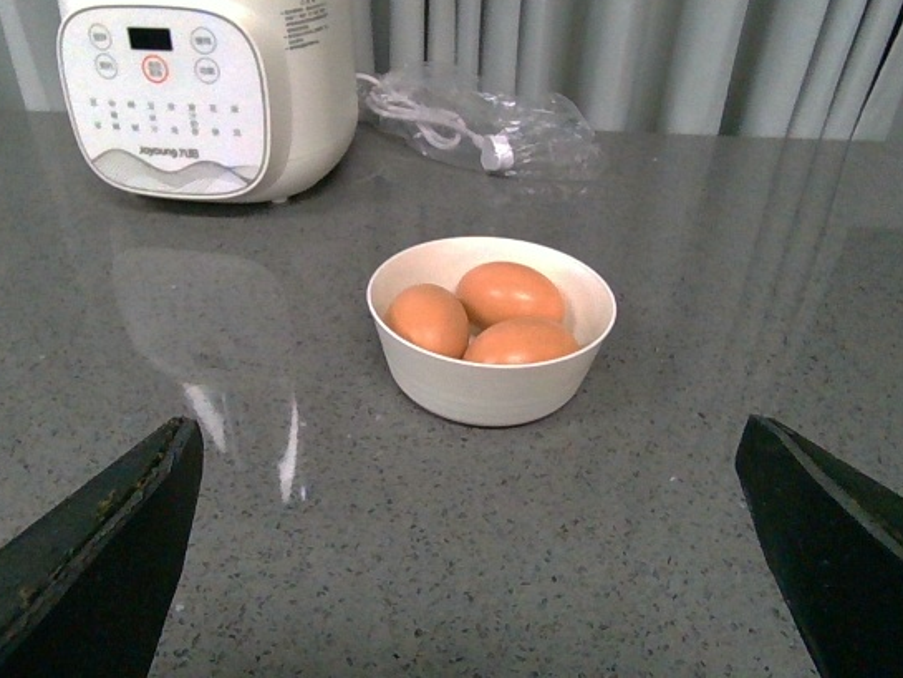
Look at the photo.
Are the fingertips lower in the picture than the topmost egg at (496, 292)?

Yes.

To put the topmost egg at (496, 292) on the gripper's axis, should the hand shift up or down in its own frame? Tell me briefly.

You'd move down.

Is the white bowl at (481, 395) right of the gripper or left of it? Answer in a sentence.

The white bowl at (481, 395) is positioned to the gripper's right.

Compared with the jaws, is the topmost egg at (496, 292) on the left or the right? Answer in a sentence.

Relative to my fingers, the topmost egg at (496, 292) is on my right.

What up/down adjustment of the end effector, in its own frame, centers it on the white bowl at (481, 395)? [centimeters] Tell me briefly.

Shift 11cm down.

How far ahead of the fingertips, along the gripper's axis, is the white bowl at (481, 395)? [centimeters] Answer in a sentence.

Only counting the approach direction, the white bowl at (481, 395) is forward of the fingertip plane by 15cm.

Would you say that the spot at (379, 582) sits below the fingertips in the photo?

Yes.

